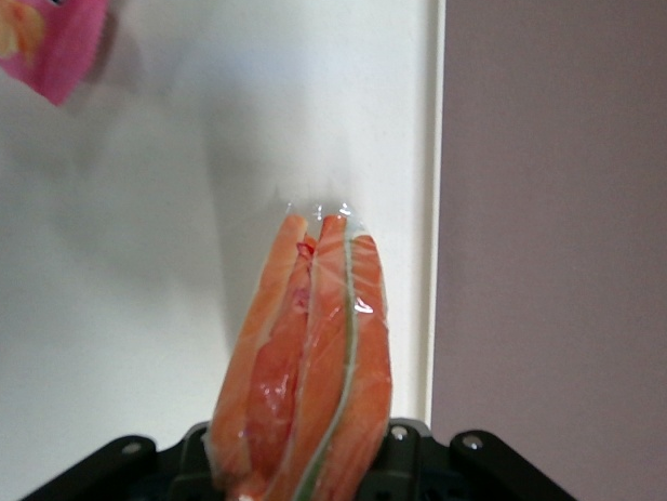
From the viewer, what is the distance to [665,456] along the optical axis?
10.85 inches

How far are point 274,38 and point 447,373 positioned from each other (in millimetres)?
199

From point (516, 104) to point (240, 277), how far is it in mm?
167

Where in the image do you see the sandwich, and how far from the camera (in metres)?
(308, 361), 0.108 metres

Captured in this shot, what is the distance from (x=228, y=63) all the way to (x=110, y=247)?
0.336 ft

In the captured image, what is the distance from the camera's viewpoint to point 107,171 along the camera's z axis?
0.193 metres

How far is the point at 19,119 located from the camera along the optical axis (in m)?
0.184

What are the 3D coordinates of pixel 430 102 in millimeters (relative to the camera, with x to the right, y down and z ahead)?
(48, -73, 205)

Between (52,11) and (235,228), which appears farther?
(235,228)

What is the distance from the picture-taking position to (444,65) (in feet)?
0.667

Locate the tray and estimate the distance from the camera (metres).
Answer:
(156, 209), 0.199 metres

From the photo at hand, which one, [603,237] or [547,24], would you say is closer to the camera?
[547,24]

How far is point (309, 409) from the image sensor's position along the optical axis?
3.87 inches

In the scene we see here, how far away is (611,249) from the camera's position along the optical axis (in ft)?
0.778

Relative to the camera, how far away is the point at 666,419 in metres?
0.269

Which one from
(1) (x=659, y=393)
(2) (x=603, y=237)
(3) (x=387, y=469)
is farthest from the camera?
(1) (x=659, y=393)

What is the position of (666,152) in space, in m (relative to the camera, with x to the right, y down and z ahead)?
(0.188, -0.056, 0.229)

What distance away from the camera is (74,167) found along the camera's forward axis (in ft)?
0.626

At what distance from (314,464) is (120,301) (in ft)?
0.507
